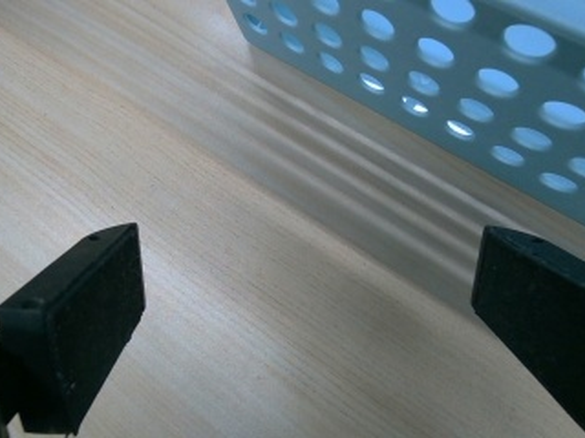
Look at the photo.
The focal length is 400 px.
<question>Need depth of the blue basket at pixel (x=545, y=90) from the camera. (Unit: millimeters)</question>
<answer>83 millimeters.</answer>
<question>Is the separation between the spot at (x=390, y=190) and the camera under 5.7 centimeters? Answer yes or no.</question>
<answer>No.</answer>
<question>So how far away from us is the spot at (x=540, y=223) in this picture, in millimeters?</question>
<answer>135 millimeters.</answer>
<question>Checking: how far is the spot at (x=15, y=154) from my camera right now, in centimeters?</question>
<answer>16.6 centimeters.</answer>
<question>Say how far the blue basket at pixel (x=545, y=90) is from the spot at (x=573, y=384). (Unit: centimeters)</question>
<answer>5.6 centimeters.</answer>
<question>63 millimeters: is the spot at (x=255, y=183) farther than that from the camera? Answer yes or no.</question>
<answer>Yes.</answer>
